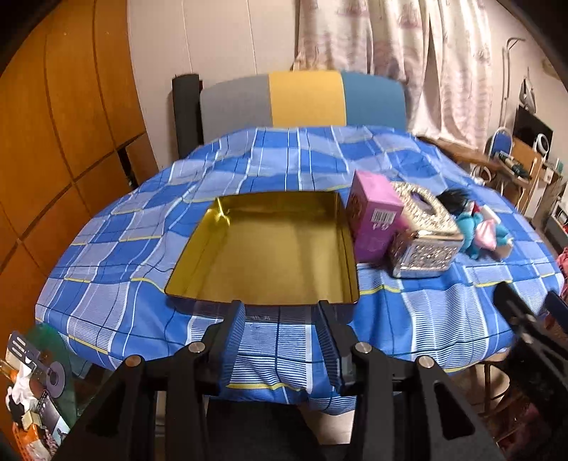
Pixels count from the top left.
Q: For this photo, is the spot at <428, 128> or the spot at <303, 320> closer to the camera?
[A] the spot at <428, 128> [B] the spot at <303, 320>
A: [B]
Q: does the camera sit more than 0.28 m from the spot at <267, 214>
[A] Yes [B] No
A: [A]
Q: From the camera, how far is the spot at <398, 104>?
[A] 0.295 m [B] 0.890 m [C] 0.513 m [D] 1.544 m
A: [B]
